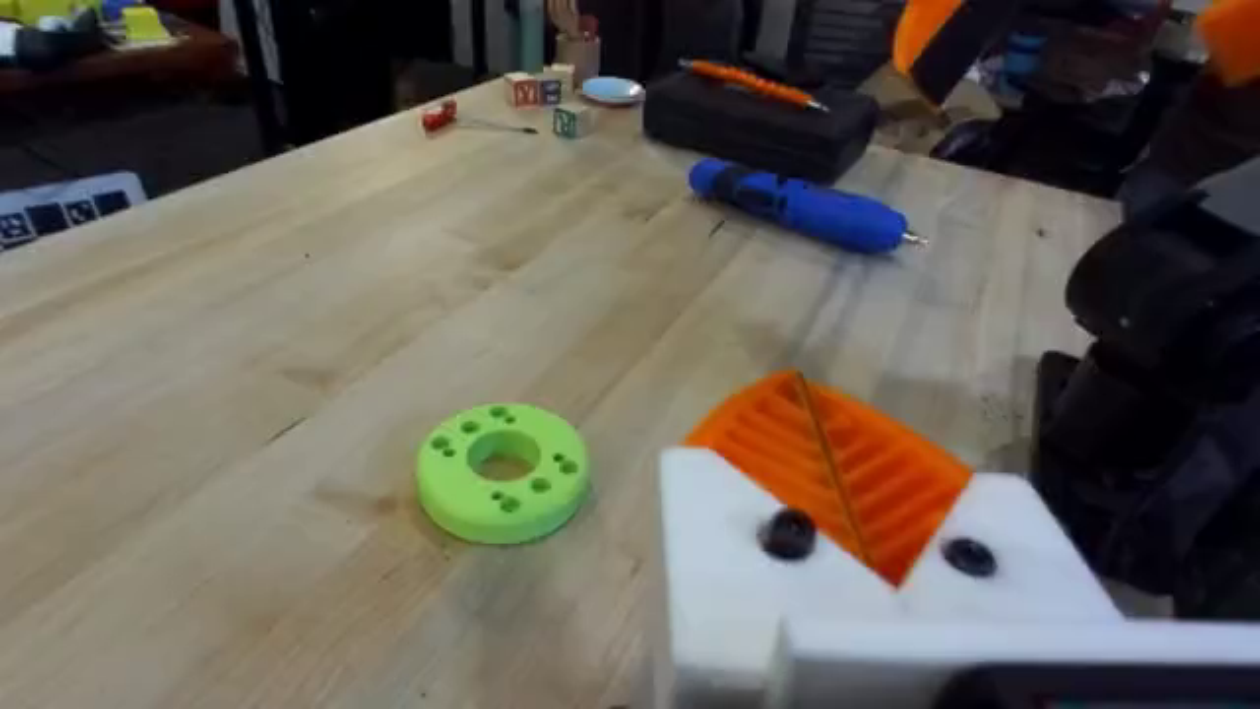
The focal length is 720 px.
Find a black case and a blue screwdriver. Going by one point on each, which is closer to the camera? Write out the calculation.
Black case: at (758, 119), depth ≈ 75.3 cm
Blue screwdriver: at (798, 205), depth ≈ 64.9 cm
Depths: 64.9 < 75.3
Closer: blue screwdriver
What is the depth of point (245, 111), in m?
3.16
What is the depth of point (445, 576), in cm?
33.6
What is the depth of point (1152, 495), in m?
0.36
